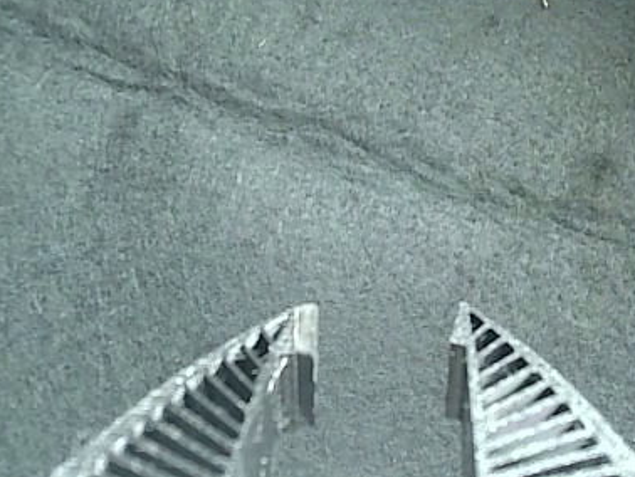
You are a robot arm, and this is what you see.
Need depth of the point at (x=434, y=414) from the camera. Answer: That's 17.3 centimetres.
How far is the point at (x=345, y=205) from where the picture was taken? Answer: It's 18.8 centimetres away.
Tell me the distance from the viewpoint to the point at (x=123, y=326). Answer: It's about 17.0 centimetres away.
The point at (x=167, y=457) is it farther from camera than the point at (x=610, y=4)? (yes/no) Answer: no
